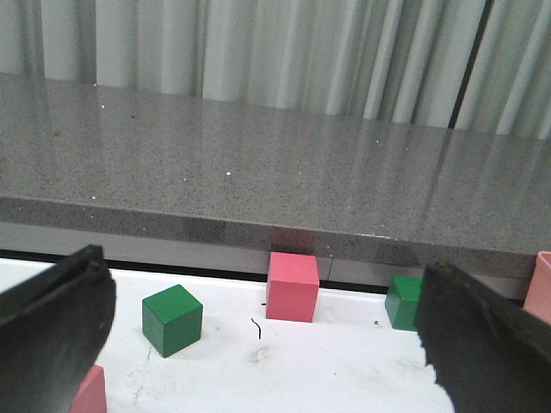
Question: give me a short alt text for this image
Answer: gripper view of coloured blocks on a white surface

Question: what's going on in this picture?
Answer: a dark gripper's two fingers frame a white work surface with red and green blocks on it, with a speckled grey counter and pale vertical panels or curtains behind.

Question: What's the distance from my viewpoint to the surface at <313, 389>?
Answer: roughly 44.4 centimetres

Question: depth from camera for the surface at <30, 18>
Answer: roughly 107.7 centimetres

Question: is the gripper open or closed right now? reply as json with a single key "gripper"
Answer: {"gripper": "open"}

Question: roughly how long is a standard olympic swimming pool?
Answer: 50 metres

